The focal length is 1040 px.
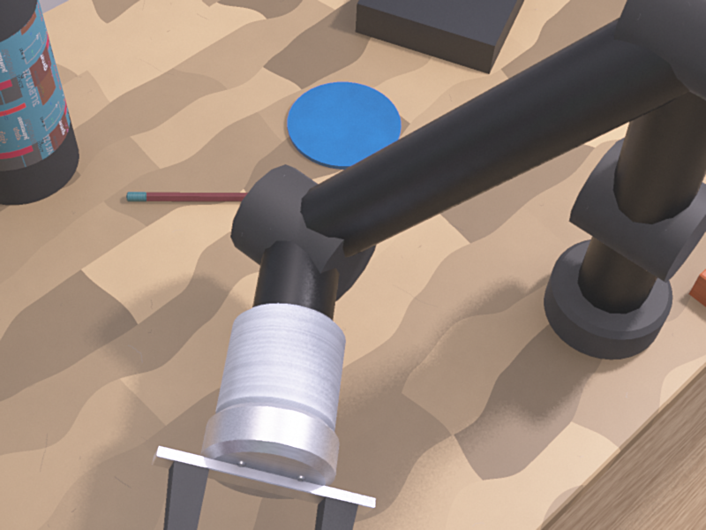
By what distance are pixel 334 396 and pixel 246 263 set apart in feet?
0.649

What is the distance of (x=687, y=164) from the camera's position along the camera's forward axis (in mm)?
559

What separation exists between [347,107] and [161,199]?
0.171 m

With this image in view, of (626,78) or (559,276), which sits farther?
(559,276)

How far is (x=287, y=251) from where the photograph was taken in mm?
623

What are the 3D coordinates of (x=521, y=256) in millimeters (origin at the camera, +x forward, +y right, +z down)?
(767, 124, -6)

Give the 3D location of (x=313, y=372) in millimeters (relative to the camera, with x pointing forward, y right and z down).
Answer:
(573, -22, 59)

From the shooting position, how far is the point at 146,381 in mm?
695

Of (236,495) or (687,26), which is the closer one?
(687,26)

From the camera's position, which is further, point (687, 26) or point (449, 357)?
point (449, 357)

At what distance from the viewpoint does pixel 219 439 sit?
21.64 inches

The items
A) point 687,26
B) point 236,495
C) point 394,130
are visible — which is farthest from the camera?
point 394,130

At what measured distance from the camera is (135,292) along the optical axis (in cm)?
73.5

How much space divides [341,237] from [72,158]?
27.4cm

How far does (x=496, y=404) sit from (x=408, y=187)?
0.622ft

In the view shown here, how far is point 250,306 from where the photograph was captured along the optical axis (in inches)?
28.84

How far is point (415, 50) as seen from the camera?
0.886 m

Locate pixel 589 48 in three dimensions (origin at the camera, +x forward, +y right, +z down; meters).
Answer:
(0.514, 0.118, -0.107)

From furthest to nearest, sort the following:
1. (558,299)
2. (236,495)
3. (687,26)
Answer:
(558,299) > (236,495) > (687,26)

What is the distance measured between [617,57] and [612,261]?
189 mm

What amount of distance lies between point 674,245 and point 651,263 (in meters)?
0.021

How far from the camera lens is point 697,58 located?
0.476 meters

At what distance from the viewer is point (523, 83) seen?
537 millimetres
